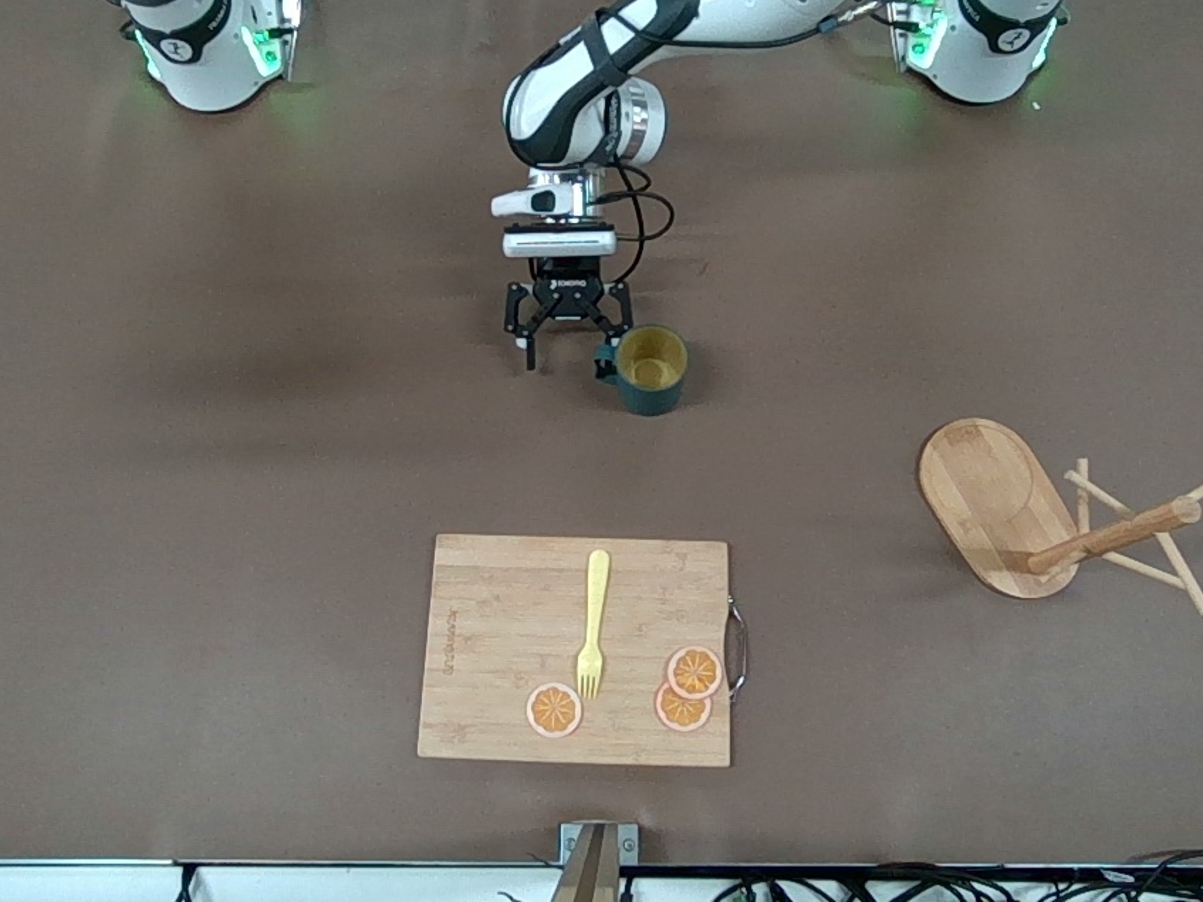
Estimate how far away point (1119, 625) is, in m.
1.03
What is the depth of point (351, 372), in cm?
115.6
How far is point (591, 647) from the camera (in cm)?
100.8
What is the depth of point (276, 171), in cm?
125.3
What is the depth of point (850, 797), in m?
0.97
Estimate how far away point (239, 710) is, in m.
1.01
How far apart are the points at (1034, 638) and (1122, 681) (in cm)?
9.8
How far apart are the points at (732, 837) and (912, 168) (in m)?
0.85
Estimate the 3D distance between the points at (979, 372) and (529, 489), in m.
0.57
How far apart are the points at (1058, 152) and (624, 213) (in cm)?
58.6
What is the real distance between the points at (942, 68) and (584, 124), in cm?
62.1
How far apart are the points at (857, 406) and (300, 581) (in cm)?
68.3
